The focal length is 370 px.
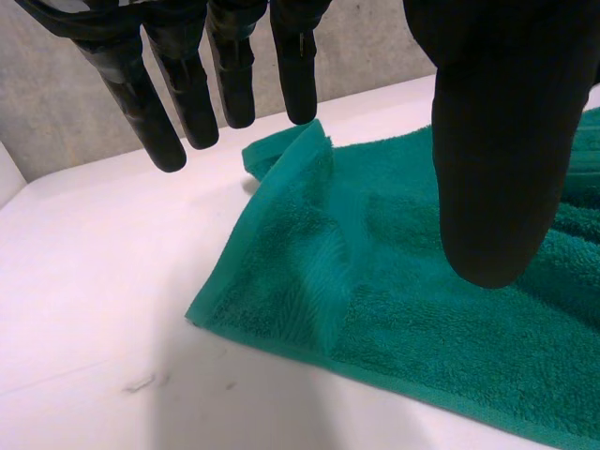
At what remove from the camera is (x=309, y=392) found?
183mm

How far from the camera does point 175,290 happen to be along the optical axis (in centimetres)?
28.3

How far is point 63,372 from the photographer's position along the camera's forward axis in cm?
22.8

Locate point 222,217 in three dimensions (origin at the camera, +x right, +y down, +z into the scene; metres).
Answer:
(-0.081, -0.012, 0.382)

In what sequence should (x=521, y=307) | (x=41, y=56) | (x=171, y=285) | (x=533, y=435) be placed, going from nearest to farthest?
1. (x=533, y=435)
2. (x=521, y=307)
3. (x=171, y=285)
4. (x=41, y=56)

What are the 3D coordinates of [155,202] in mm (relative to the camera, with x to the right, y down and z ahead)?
(-178, -31, 448)

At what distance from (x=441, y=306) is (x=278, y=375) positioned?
0.10 metres

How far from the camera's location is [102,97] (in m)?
0.63

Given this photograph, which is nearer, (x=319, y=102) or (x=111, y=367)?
(x=111, y=367)

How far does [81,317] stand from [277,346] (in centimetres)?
16.5

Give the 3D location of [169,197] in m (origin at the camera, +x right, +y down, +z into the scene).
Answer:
(-0.163, -0.038, 0.455)

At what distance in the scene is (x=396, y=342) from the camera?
0.651 feet

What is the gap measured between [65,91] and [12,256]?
1.155ft

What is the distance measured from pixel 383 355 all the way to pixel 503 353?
5.9 centimetres

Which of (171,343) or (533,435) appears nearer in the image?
(533,435)

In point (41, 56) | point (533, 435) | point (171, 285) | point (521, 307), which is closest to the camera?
point (533, 435)

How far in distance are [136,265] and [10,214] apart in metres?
0.33

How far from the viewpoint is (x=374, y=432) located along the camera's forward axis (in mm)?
161

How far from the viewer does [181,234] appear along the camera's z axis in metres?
0.36

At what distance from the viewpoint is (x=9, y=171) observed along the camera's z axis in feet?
2.00

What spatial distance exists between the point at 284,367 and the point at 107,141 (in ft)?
2.05

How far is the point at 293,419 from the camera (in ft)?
0.56
